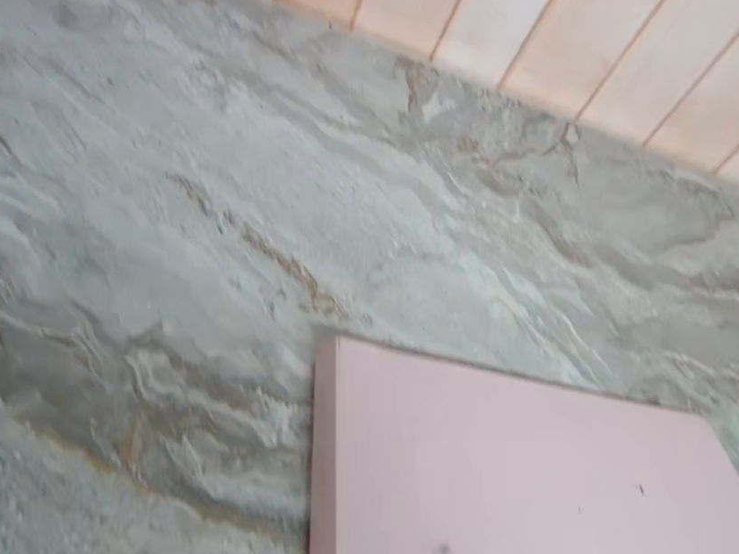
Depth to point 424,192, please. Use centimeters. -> 39.4 centimeters
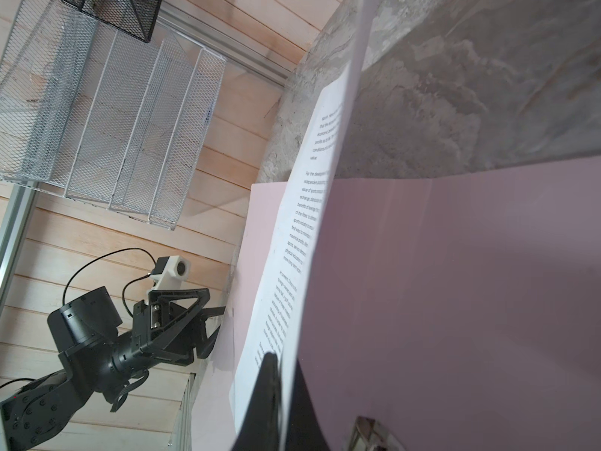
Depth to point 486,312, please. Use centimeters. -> 9.0 centimeters
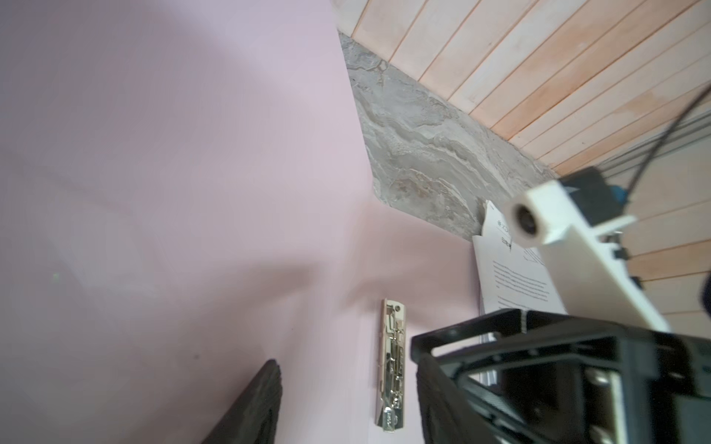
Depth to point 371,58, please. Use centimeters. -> 39.2 centimeters
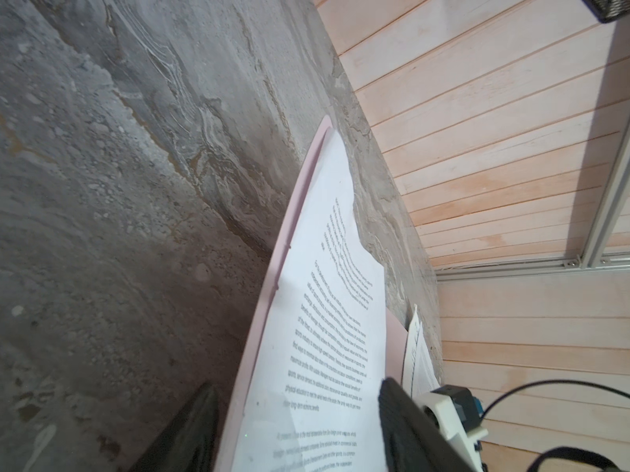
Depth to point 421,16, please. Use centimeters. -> 39.9 centimeters
